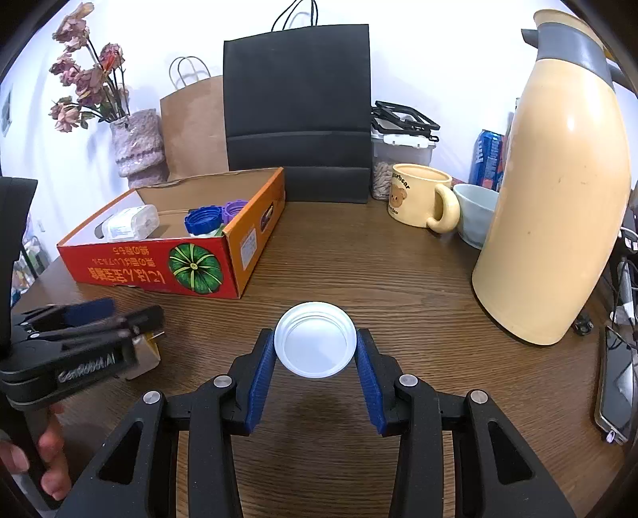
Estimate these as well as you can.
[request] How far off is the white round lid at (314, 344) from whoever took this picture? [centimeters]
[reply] Roughly 11.3 cm
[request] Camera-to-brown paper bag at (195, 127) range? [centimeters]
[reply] Roughly 39.9 cm
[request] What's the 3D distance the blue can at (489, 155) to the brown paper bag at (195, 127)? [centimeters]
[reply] Roughly 60.1 cm
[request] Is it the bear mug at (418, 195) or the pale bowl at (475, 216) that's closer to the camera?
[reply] The pale bowl
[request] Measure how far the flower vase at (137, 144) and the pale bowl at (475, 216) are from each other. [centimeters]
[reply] Roughly 64.8 cm
